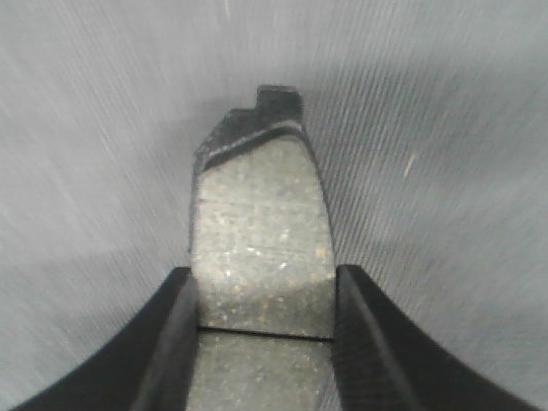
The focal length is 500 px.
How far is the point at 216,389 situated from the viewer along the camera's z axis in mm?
120

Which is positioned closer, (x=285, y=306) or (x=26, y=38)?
(x=285, y=306)

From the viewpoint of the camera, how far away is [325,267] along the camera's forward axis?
114 millimetres

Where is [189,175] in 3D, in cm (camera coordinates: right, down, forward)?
(-2.6, -0.9, 15.4)

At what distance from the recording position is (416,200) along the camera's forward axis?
0.508 feet

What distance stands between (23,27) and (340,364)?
125 mm

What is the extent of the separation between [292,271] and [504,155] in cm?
7.9

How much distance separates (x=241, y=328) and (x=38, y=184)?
3.35 inches

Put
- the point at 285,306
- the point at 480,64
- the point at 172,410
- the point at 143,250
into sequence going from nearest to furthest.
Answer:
the point at 172,410 < the point at 285,306 < the point at 480,64 < the point at 143,250

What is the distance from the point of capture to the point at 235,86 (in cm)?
14.5

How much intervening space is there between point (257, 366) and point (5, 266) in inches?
3.89

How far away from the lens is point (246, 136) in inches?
4.45

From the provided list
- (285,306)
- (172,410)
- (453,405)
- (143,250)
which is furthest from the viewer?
(143,250)

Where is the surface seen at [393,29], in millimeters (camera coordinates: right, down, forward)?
(34, -49, 139)

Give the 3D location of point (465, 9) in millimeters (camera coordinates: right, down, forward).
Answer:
(53, -54, 137)

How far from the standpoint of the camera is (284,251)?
113mm

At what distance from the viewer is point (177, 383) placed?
0.10 m

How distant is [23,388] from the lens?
182 mm

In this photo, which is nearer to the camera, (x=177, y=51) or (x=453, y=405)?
(x=453, y=405)

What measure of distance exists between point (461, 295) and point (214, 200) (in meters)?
0.10

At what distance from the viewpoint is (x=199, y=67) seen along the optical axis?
0.472ft

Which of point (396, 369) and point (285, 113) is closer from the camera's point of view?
point (396, 369)
